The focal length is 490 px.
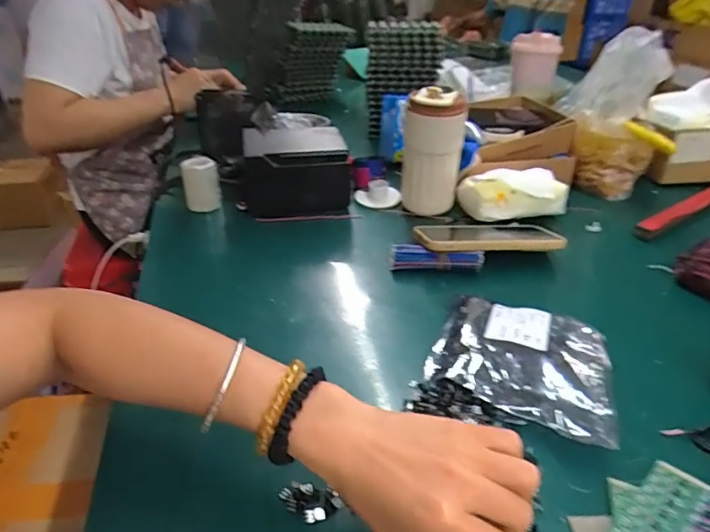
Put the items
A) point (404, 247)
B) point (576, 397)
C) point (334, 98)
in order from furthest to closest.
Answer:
point (334, 98), point (404, 247), point (576, 397)

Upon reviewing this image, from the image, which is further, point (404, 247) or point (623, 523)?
point (404, 247)

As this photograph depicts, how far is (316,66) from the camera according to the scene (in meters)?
1.35

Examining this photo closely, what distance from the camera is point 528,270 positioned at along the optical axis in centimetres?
57.6

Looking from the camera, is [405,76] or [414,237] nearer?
[414,237]

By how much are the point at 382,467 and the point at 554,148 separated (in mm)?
626

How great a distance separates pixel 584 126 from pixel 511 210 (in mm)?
197

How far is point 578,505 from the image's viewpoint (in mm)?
327

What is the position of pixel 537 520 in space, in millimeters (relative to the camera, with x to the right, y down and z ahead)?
(116, 162, 312)

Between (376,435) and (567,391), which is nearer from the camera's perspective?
(376,435)

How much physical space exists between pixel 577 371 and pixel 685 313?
0.23 metres

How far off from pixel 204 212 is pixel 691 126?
2.431 ft

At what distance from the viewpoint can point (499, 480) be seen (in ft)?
0.86

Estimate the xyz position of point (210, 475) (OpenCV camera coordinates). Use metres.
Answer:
(-0.122, 0.177, 0.415)

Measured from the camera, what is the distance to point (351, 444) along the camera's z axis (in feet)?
0.90

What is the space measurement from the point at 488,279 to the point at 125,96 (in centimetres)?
88.1

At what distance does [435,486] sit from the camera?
247 millimetres

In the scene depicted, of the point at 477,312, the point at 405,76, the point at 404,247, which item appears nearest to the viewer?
the point at 477,312

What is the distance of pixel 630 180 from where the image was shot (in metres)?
0.72

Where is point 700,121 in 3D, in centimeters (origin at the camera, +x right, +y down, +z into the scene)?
(52.3, -22.0, 74.5)

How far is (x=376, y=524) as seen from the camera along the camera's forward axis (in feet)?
0.86

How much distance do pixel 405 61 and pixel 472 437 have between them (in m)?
0.86

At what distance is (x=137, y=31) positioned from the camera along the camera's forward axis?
1.01m
